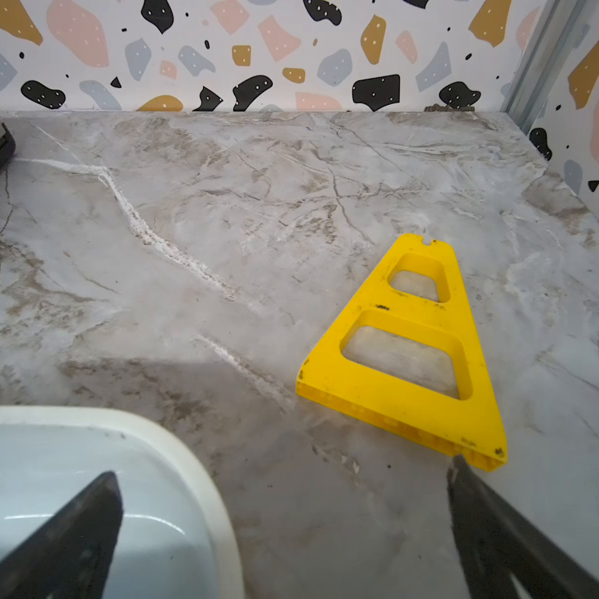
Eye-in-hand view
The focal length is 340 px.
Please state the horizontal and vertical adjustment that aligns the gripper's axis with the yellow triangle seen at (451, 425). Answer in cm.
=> It's 7.2 cm right and 2.7 cm down.
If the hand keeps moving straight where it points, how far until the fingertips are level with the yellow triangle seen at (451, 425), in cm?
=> 4.8 cm or so.
